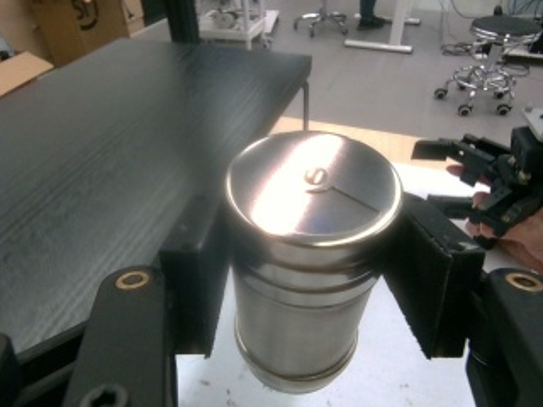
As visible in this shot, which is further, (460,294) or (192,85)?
(192,85)

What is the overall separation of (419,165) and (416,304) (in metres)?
0.532

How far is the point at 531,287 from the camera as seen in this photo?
0.065 m

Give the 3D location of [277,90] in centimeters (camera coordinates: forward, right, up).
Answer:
(26.6, 0.4, 8.1)

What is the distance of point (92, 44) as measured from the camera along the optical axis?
7.840ft

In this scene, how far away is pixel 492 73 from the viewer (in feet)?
6.685

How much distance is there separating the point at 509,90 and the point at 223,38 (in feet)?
5.948

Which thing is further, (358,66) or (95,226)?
(358,66)

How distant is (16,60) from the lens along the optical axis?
189.4 cm

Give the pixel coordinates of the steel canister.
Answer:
[307,255]

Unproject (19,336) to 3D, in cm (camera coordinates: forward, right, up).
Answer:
(12.4, -8.6, -4.5)

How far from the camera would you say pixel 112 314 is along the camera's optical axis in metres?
0.060

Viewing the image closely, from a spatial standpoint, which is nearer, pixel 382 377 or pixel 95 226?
pixel 95 226

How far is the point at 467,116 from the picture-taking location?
76.89 inches

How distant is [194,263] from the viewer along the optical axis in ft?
0.226

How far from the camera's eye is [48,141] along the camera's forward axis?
21.9 centimetres

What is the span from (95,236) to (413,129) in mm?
1916

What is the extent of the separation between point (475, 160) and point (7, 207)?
0.419 meters
